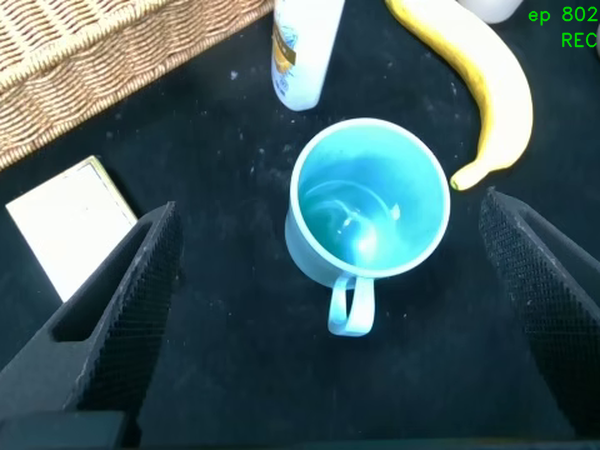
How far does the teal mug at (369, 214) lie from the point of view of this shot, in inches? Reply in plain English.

Approximately 10.4 inches.

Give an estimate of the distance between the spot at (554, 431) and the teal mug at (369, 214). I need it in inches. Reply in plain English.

Close to 7.1 inches.

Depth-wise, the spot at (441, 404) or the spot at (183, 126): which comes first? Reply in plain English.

Going with the spot at (441, 404).

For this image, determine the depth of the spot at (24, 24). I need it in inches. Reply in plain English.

Approximately 9.0 inches.

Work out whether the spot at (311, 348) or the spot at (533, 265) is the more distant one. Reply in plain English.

That would be the spot at (311, 348).

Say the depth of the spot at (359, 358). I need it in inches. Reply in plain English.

Looks like 10.2 inches.

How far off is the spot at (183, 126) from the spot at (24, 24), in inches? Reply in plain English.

I'd say 4.2 inches.

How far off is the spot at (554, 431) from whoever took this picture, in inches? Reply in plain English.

I'd say 10.1 inches.

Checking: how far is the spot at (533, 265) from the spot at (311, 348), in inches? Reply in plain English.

roughly 7.3 inches

